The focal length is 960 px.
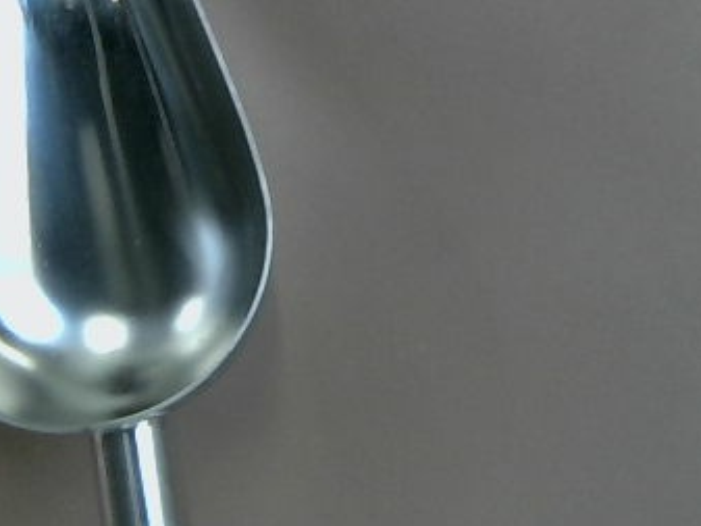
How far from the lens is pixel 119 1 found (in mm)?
278

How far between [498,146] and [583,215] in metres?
0.03

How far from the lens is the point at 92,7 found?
10.94 inches

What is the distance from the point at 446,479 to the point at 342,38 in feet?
0.44

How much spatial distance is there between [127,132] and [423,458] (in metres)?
0.13

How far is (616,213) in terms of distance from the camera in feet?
0.92

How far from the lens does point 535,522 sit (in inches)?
11.24

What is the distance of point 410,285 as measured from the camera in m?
0.29

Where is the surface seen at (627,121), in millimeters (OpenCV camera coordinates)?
(82, -42, 279)

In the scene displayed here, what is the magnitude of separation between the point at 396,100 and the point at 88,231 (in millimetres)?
97

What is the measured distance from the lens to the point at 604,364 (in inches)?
11.09

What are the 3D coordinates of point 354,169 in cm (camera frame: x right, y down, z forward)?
(0.1, -2.8, 28.7)

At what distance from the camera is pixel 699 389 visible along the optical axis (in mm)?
279

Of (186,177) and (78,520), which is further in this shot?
(78,520)

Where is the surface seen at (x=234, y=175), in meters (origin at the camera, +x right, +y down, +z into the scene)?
(-0.034, -0.025, 0.278)

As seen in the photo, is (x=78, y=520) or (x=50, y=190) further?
(x=78, y=520)

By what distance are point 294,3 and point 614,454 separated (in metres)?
0.16

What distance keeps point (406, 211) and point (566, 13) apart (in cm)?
7.6

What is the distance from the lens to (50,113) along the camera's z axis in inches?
10.94

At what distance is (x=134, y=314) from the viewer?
280 mm
